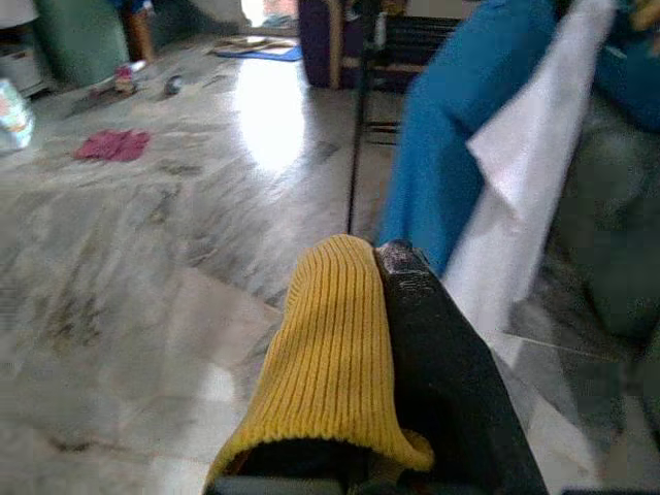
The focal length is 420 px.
> How far back from the surface at (485, 345) is the surface at (74, 240) along the optical axis, in millimetres? Roughly is fine.
1133mm
> What is the range offset of the surface at (56, 454) behind the surface at (308, 262), in millimetres? Roughly is fine.
725mm
> From the camera, how far is the surface at (221, 245), in millimetres? Roughly is fine.
1211mm
> Find the distance between the surface at (180, 364) and the camera. Measure in millimetres. Roughly is fine.
917mm
> Quick one: depth of the surface at (618, 422), in millimetres? Roughly is fine.
871mm
